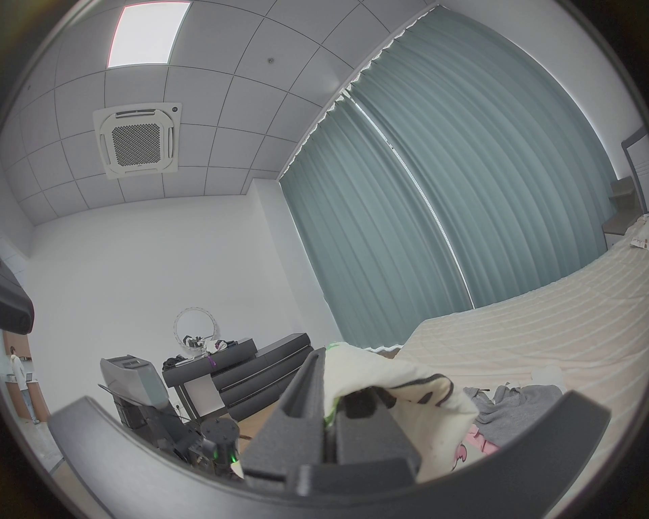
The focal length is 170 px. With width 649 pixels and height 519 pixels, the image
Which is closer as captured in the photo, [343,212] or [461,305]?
[461,305]

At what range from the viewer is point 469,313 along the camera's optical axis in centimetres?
91.9

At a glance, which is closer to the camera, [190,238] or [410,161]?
[410,161]

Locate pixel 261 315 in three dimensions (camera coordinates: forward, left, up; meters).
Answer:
(2.167, 0.828, -0.737)

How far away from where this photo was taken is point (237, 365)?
1.50 m

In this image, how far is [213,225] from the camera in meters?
2.23

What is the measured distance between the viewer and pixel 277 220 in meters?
2.43

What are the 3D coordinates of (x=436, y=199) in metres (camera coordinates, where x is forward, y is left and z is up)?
(1.197, -0.889, 0.475)

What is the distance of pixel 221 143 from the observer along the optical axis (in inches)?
64.72

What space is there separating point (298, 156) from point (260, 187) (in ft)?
2.42

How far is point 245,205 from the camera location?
2.66m

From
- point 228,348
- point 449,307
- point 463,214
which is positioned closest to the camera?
point 463,214

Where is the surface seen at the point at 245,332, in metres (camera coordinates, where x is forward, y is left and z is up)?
(1.959, 0.976, -0.906)

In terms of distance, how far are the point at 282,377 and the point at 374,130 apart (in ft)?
8.92

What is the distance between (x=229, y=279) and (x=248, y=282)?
0.871ft

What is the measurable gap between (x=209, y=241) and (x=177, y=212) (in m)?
0.67

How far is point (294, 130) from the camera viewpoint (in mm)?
1931

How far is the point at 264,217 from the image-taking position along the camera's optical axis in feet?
7.70

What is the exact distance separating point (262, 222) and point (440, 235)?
85.48 inches

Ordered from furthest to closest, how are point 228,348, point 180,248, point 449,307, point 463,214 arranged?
point 180,248, point 228,348, point 449,307, point 463,214

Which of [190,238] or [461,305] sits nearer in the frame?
[461,305]

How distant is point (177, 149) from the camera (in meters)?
1.39

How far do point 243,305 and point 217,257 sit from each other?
2.384ft
